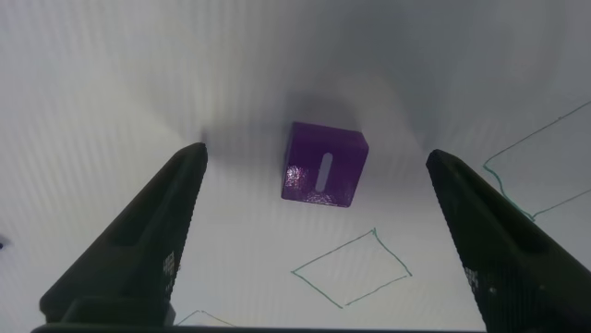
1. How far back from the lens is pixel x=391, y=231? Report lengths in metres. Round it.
0.16m
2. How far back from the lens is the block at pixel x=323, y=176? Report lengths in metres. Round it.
0.12m
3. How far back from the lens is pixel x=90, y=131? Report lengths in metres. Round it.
0.13m
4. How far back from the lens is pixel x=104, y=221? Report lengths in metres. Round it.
0.15m
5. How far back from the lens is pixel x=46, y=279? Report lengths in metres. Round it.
0.17m
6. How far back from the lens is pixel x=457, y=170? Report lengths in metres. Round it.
0.11m
